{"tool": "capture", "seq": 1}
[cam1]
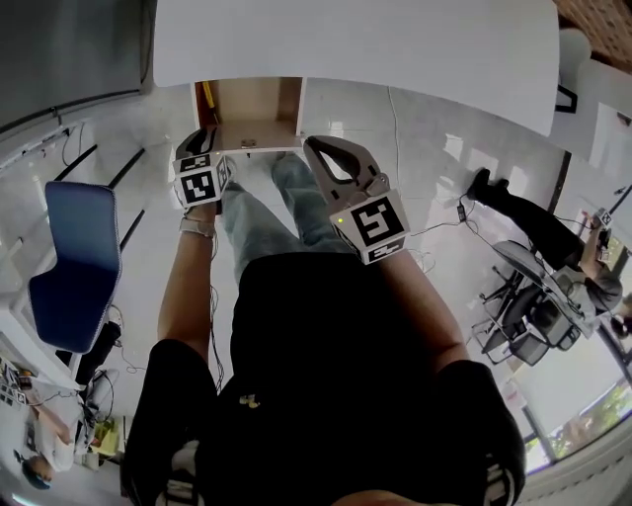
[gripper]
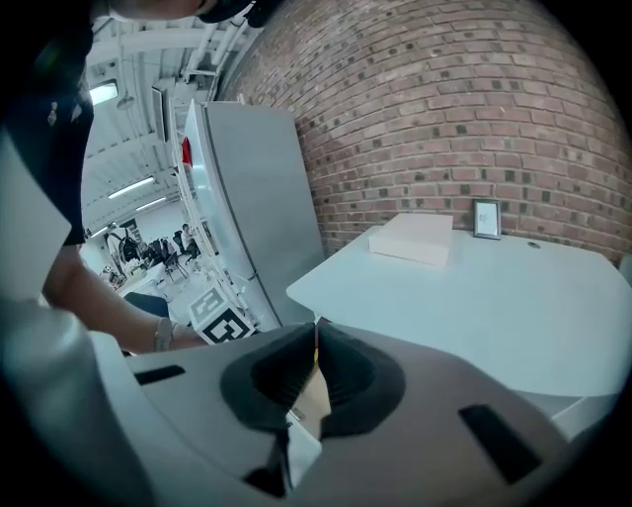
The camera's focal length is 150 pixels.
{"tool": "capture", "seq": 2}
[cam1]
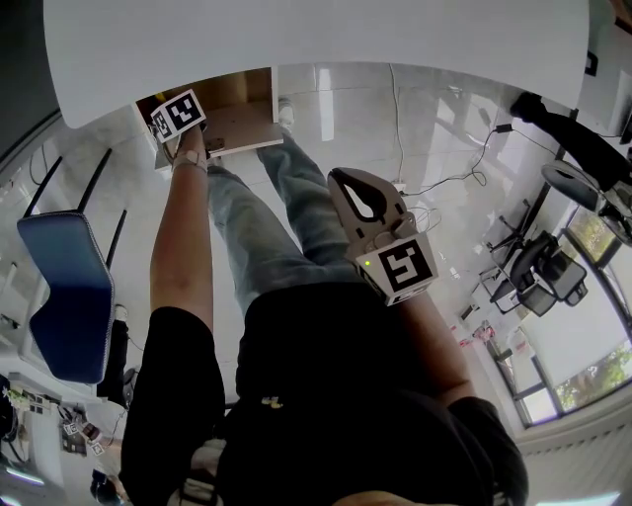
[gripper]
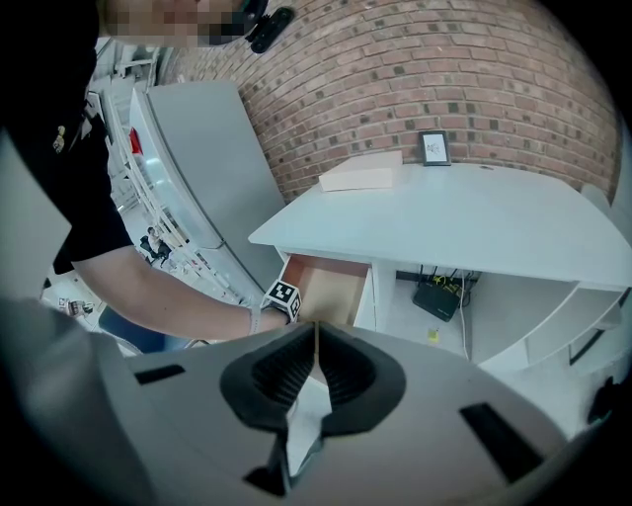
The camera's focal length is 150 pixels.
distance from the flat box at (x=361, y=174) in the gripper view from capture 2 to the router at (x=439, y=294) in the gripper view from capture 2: 0.742 meters
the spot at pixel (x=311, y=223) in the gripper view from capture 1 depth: 0.919 meters
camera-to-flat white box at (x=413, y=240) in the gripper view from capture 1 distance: 0.380 meters
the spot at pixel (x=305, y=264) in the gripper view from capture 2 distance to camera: 0.562 meters
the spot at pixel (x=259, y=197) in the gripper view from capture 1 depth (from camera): 0.649 meters
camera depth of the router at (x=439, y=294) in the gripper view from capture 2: 0.653 meters
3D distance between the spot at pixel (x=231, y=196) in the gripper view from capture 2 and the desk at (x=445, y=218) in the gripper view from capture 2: 0.819 meters
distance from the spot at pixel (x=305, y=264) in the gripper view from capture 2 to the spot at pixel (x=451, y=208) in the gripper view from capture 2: 0.472 meters
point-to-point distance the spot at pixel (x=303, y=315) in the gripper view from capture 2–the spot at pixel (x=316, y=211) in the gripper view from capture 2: 0.348 meters
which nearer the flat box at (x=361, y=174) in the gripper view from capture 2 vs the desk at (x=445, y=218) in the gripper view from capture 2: the desk
